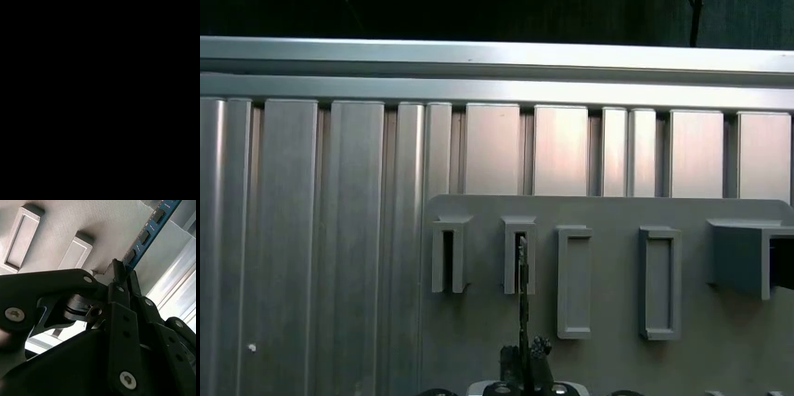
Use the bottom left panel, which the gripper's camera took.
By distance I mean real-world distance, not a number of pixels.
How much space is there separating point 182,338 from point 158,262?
0.10 metres

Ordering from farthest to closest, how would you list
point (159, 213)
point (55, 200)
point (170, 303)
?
point (170, 303)
point (55, 200)
point (159, 213)

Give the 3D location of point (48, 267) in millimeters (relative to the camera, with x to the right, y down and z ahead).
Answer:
(-47, -29, 205)

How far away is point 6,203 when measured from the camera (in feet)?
0.57

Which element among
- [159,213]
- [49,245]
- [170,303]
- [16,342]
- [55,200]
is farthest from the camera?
[170,303]

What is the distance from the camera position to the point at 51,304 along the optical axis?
0.338ft

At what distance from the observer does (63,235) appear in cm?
18.7

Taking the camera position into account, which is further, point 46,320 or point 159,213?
point 159,213

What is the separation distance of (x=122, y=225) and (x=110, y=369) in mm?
142

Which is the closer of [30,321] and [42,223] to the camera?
[30,321]

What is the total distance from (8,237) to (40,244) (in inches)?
1.12

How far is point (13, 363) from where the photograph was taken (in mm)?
73

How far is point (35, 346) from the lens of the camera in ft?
0.88

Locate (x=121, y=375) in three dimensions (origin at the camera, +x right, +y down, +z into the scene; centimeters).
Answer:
(0.7, 2.4, 6.8)

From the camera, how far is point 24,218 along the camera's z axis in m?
0.17

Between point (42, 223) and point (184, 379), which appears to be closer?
point (184, 379)

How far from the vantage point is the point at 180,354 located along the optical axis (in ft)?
0.29

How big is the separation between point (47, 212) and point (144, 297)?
0.357ft

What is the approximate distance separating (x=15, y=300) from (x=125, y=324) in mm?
45

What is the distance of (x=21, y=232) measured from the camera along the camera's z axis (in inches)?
7.04

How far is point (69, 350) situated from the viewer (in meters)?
0.08

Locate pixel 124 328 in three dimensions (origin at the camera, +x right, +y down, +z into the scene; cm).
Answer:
(1.1, 1.3, 8.9)

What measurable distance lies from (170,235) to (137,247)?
0.167 feet
